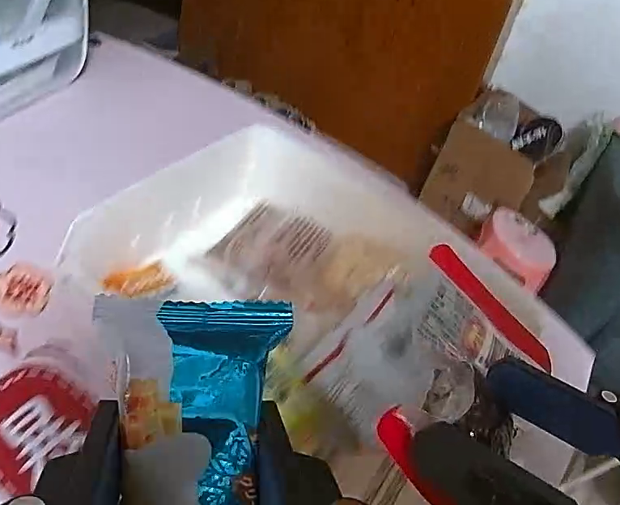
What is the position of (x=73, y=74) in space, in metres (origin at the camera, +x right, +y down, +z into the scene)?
(-0.308, -0.250, 0.594)

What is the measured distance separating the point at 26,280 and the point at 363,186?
301 mm

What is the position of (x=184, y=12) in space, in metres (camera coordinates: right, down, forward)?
(-0.528, -1.141, 2.109)

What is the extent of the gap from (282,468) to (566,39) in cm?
208.1

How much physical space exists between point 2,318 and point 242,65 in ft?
6.595

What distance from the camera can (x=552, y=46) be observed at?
1699mm

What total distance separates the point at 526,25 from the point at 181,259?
1.869 meters

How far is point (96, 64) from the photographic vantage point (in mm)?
655

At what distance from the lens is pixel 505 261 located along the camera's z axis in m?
1.438

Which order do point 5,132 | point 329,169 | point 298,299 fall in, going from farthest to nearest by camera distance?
point 5,132, point 329,169, point 298,299

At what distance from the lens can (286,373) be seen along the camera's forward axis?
330mm

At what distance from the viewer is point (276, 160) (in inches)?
18.44

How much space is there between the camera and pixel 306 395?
0.322 meters

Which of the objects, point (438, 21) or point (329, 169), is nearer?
point (329, 169)

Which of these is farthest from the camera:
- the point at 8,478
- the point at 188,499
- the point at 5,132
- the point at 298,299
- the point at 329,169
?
the point at 5,132

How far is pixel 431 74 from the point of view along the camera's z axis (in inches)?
68.57

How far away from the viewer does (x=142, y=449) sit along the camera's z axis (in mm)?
98

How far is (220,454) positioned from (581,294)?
142.0cm

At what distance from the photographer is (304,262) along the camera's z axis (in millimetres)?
406

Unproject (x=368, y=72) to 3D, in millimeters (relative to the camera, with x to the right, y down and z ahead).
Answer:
(256, -694, 1860)

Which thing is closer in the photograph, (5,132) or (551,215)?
(5,132)

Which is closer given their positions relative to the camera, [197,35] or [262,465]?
[262,465]

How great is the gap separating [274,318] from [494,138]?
5.143 ft
